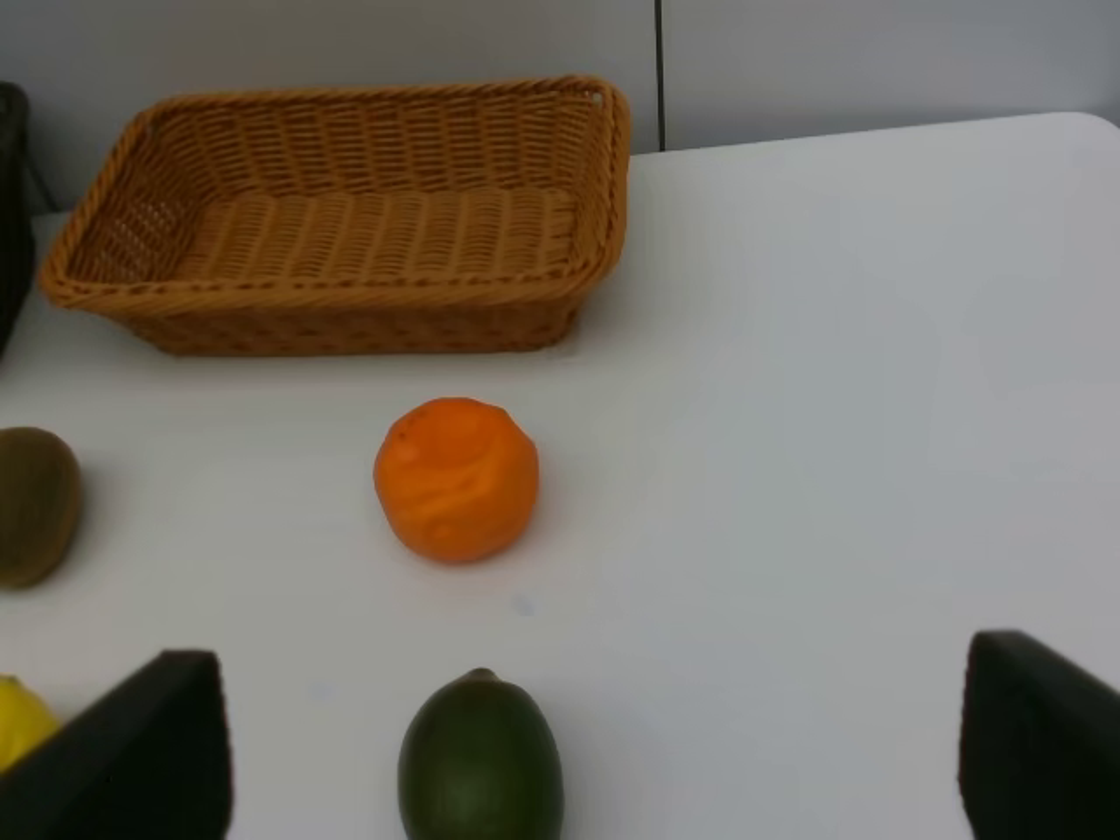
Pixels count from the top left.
Operator: What is the real-world size of the tan basket at its longest? Roughly is fine. Reply in plain English.
Robot: The overall length of the tan basket works out to 292mm.
Operator: Could you estimate how far the tan basket is from the camera? Roughly is fine. Reply in plain English.
Robot: The distance from the camera to the tan basket comes out to 533mm.
